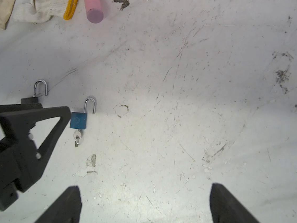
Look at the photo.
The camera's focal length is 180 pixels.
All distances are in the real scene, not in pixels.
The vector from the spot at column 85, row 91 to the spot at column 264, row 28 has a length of 27 centimetres.
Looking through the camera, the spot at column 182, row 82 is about 25 centimetres away.
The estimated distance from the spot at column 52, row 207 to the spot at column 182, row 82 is 21 centimetres.
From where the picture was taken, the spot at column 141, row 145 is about 26 centimetres away.
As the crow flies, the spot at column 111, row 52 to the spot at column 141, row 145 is 15 centimetres.
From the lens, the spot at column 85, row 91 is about 29 centimetres away.
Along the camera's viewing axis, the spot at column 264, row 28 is 22 centimetres out.
